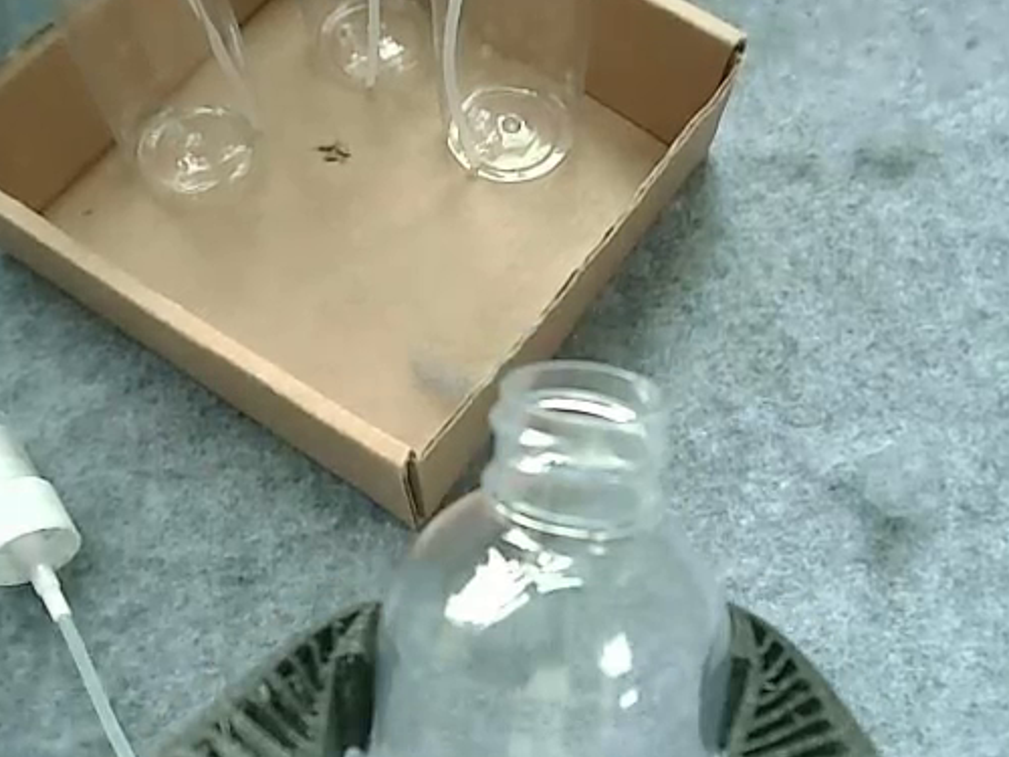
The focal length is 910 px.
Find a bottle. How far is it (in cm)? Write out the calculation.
Location: (555, 636)
Edges: (380, 653), (727, 653)
Size in pixels = 727 - 380 = 347 px
Physical size: about 4.3 cm
Depth = focal length * physical size / size in pixels = 910 * 4.3 / 347 = 11.3 cm
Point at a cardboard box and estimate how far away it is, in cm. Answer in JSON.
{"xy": [354, 303], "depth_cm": 25.3}
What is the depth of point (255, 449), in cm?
23.8
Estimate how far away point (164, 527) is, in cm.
23.0
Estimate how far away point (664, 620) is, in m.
0.109
